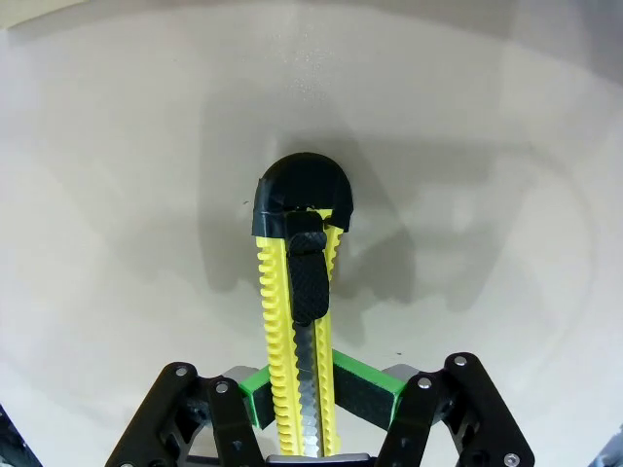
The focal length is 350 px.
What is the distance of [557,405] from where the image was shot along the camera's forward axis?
16.4cm

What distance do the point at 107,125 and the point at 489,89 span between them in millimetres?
151

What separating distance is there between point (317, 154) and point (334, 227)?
0.03 m

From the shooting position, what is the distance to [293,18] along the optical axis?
0.350ft

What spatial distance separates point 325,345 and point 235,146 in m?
0.08

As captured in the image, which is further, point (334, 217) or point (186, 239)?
point (186, 239)

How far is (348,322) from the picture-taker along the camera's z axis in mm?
150

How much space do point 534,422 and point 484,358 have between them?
3.22 inches

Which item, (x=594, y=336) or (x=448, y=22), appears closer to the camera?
(x=448, y=22)

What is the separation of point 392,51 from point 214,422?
130 mm

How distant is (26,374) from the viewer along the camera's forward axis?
0.20m

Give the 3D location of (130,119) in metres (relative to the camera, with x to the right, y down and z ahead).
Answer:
(-0.073, -0.050, 0.124)

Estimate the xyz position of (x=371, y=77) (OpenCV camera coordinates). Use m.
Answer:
(0.021, -0.057, 0.113)

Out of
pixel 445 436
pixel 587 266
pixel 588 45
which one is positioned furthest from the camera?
pixel 445 436

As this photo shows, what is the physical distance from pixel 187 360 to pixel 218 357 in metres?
0.02

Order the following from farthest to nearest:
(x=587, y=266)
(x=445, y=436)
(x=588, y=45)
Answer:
(x=445, y=436)
(x=587, y=266)
(x=588, y=45)

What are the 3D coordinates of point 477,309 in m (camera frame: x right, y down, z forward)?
(0.073, 0.030, 0.143)

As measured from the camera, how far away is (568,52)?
0.321 feet

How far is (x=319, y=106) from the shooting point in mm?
118

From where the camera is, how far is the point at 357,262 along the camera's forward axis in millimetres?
139

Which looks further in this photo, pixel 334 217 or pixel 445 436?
pixel 445 436

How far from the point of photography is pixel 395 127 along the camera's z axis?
0.12m

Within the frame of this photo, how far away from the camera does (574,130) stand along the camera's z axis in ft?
0.36
